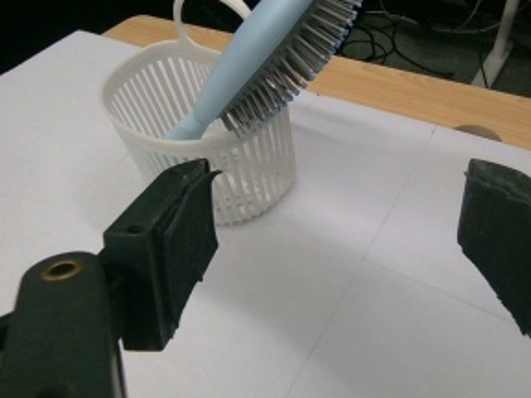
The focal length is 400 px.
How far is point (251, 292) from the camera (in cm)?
26.2
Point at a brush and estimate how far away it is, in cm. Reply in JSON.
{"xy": [288, 37], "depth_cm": 17.7}
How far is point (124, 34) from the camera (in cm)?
58.9
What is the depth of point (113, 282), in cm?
6.9
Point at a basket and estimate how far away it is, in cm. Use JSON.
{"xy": [152, 85], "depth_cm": 32.2}
